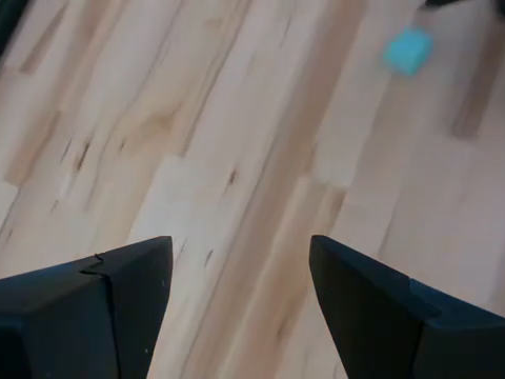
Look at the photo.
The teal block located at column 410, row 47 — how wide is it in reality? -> I'd estimate 3.5 centimeters.
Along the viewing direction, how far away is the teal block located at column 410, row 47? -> I'd estimate 31.9 centimeters.
